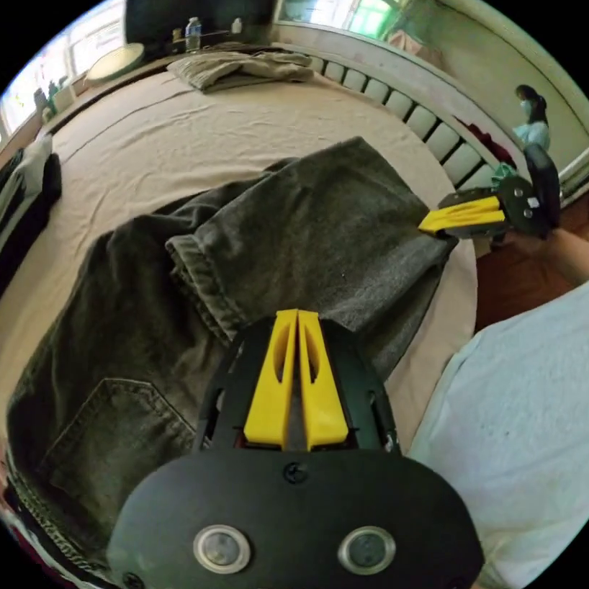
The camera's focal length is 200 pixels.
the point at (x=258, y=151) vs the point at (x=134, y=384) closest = The point at (x=134, y=384)
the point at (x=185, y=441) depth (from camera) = 5.5 inches
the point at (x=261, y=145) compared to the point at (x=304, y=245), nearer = The point at (x=304, y=245)
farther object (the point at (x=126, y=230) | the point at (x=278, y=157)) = The point at (x=278, y=157)
